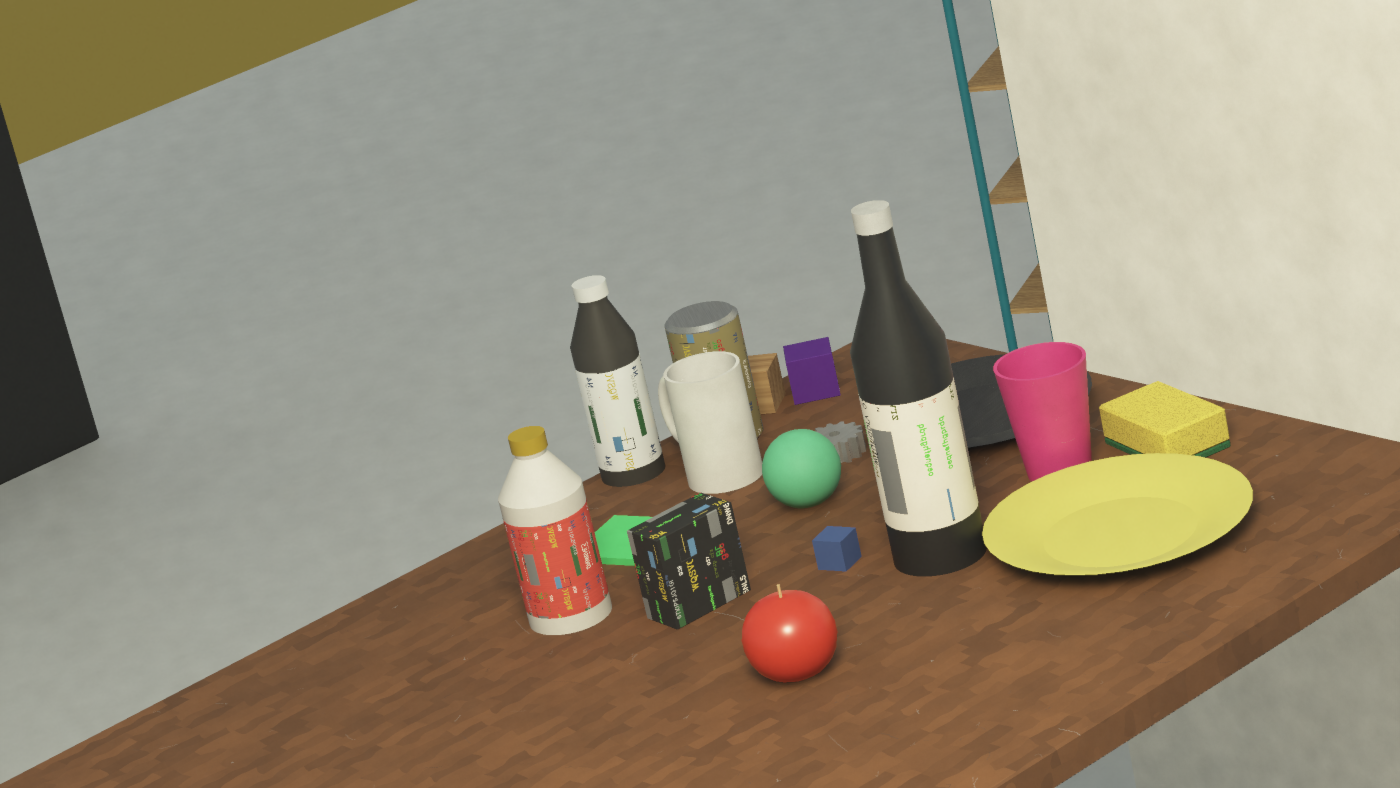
The depth of the plate at (1117, 514) is 283 cm.
The range from the camera to pixel (703, 734) is 264 cm.
Between the cube at (811, 370) and the bottle at (911, 413), the one lying at greater depth is the cube.
